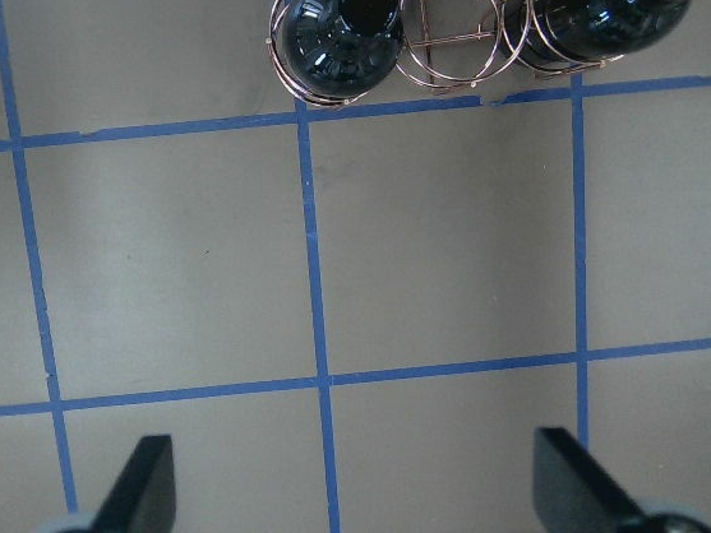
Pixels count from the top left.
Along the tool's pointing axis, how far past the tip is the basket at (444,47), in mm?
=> Roughly 357 millimetres
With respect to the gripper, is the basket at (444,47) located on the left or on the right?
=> Right
